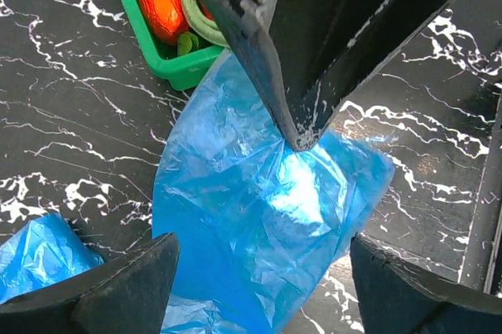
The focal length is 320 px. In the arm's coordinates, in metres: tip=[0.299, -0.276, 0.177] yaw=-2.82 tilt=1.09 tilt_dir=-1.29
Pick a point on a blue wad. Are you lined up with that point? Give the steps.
Blue wad: pixel (262, 214)
Going straight down, the gripper lands at: (260, 245)
Offset right in the image ~ 0.000 m
Offset up in the image ~ 0.014 m
Image right, in the arm's axes = (cos(yaw), sin(yaw)) = (cos(-2.82), sin(-2.82)) = (-0.949, -0.316)
Image up, in the arm's axes = (-sin(yaw), cos(yaw)) = (0.316, -0.949)
Move = offset right * image right + offset up * image up = 0.000 * (-0.949, -0.316) + 0.014 * (0.316, -0.949) = (0.004, -0.013) m
New position = tip + move = (0.299, -0.276) + (0.004, -0.013) = (0.303, -0.289) m
Distance to move = sqrt(0.004**2 + (-0.013)**2) = 0.014 m
Lined up (within 0.02 m)? 0.014 < 0.02, so yes
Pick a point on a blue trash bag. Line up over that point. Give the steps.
Blue trash bag: pixel (45, 254)
Going straight down, the gripper lands at: (260, 245)
Offset right in the image ~ -0.165 m
Offset up in the image ~ -0.001 m
Image right, in the arm's axes = (cos(yaw), sin(yaw)) = (cos(-2.82), sin(-2.82)) = (-0.949, -0.316)
Image up, in the arm's axes = (-sin(yaw), cos(yaw)) = (0.316, -0.949)
Move = offset right * image right + offset up * image up = -0.165 * (-0.949, -0.316) + (-0.001) * (0.316, -0.949) = (0.156, 0.053) m
New position = tip + move = (0.299, -0.276) + (0.156, 0.053) = (0.455, -0.223) m
Distance to move = sqrt(0.156**2 + 0.053**2) = 0.165 m
Lined up before the move (within 0.02 m)? 0.165 >= 0.02, so no
